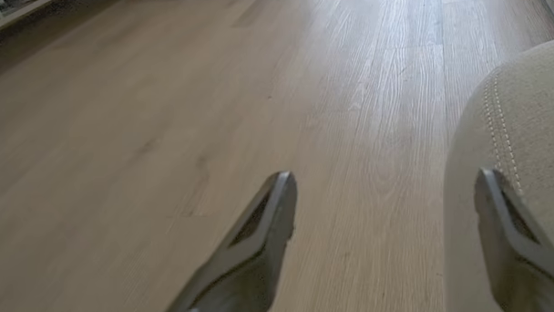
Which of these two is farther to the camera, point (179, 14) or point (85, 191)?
point (179, 14)

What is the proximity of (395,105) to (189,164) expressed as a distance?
1.402ft

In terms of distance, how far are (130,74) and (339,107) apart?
0.75 meters

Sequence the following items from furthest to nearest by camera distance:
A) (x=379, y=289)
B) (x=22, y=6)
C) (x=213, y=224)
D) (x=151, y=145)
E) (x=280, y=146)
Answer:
(x=22, y=6), (x=151, y=145), (x=280, y=146), (x=213, y=224), (x=379, y=289)

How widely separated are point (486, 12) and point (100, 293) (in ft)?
3.61

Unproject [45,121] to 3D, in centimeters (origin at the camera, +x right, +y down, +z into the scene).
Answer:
(-58.8, -9.4, 133.2)

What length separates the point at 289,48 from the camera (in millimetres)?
1309

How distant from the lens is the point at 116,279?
75.9 cm

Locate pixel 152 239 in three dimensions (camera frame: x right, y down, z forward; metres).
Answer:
(-0.192, 0.132, 0.808)

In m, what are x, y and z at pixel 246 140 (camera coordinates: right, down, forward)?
(-0.059, -0.033, 0.969)

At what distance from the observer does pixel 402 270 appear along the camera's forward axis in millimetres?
596

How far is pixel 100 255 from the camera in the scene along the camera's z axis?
0.82 metres

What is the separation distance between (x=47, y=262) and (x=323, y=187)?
0.46 metres

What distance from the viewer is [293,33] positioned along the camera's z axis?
1400 millimetres

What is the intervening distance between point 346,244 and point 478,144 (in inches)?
16.21

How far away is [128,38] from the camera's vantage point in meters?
1.75

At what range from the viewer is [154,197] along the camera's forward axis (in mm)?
905

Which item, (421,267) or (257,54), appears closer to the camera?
(421,267)

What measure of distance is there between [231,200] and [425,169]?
13.15 inches

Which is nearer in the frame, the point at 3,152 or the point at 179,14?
the point at 3,152

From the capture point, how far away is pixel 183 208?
0.85 meters

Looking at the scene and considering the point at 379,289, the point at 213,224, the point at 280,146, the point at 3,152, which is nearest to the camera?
the point at 379,289

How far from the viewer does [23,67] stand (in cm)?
177.4
